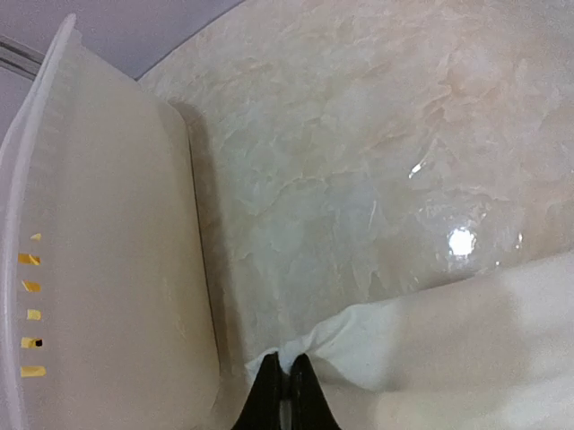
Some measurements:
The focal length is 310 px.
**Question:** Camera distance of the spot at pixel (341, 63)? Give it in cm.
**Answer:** It's roughly 20.0 centimetres from the lens.

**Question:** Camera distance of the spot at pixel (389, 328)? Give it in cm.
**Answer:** It's roughly 15.0 centimetres from the lens.

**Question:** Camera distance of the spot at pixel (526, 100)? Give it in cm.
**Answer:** It's roughly 12.8 centimetres from the lens.

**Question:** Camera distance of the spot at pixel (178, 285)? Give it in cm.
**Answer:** It's roughly 18.4 centimetres from the lens.

